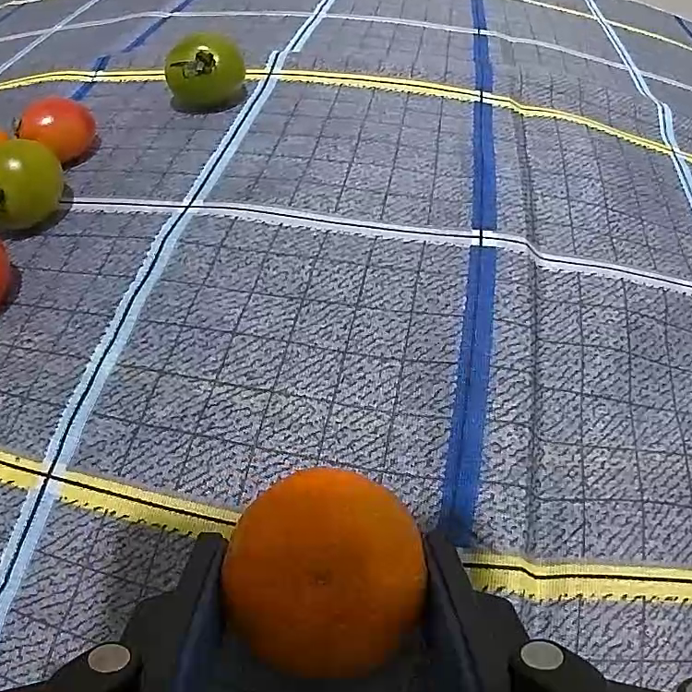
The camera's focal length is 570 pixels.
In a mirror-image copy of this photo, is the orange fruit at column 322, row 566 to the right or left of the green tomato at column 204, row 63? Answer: Left.
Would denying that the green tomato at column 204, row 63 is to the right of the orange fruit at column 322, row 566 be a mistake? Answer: No.
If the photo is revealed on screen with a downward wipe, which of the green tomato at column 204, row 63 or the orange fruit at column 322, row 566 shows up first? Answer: The green tomato.
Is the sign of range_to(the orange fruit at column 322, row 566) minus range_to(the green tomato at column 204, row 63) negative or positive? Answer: Negative.
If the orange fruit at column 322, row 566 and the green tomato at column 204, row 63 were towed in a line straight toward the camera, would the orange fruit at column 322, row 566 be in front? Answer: Yes.
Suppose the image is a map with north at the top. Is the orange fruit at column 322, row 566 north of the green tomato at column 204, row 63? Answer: No.
